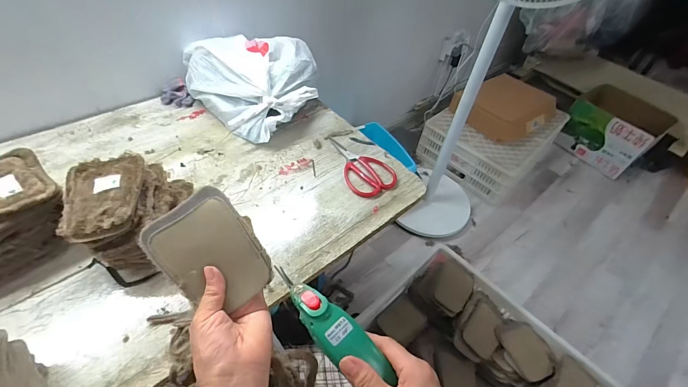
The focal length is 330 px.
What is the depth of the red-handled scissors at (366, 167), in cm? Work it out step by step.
Edges: (328, 140), (394, 171)
True size parallel to the image plane: about 15.0 cm
Apparent size = sqrt((394 - 328)^2 + (171 - 140)^2) = 73 px
Distance = focal length * true size / apparent size = 330 * 15.0 / 73 = 67.8 cm
